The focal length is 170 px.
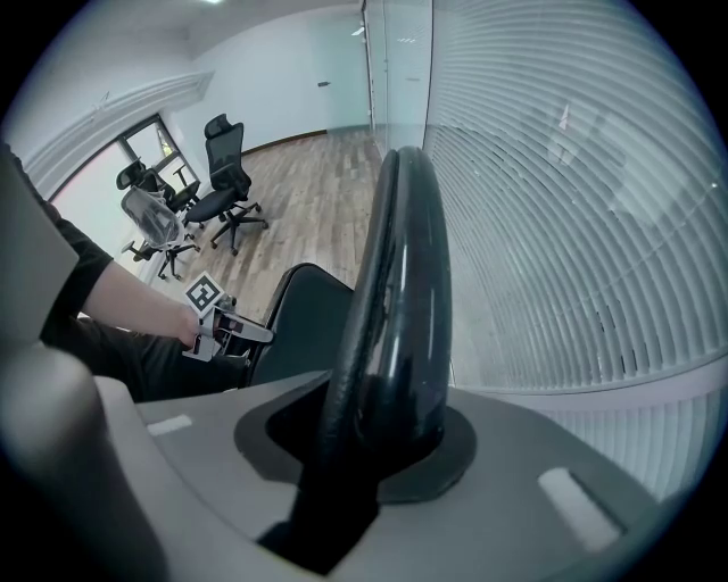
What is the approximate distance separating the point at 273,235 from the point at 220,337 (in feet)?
4.849

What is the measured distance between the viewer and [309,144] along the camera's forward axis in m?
2.931

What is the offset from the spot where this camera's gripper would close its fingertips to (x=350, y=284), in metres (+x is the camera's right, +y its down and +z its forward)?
(-0.073, -0.072, 1.045)

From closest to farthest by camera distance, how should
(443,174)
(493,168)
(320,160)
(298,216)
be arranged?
1. (493,168)
2. (443,174)
3. (298,216)
4. (320,160)

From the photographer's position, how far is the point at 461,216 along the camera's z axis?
59.5 cm

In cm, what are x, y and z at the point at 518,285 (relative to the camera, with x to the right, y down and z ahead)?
(40.1, -0.4, 35.1)

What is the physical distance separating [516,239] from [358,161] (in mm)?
2524

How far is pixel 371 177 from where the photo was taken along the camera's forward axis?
72.94 inches

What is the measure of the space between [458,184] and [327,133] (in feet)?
14.550

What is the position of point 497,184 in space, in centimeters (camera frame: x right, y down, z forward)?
(37.9, -28.9, 36.2)

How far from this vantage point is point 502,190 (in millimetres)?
350

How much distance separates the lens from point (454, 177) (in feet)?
1.895

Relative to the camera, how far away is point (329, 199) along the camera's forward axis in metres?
1.692

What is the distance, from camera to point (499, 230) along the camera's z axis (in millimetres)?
397

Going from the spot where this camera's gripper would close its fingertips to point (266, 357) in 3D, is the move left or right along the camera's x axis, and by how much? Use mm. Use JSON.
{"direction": "left", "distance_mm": 180}

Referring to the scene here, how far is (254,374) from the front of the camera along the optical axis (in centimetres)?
27.9

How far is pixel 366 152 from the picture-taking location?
2321mm

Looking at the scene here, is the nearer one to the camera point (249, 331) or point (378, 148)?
point (249, 331)

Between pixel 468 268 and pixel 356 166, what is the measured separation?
2.220 m

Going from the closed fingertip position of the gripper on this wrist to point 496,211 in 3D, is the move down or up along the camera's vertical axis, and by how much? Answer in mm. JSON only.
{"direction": "up", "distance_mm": 271}

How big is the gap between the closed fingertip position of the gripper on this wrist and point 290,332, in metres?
0.265

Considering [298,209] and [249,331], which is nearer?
[249,331]

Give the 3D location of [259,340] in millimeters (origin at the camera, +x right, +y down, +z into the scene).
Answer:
(-192, 99, 284)

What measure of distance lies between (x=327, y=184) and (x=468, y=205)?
6.040 ft

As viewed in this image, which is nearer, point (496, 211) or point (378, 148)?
point (496, 211)

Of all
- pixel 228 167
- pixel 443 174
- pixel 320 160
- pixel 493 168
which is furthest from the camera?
pixel 320 160

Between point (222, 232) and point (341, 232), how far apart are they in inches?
53.16
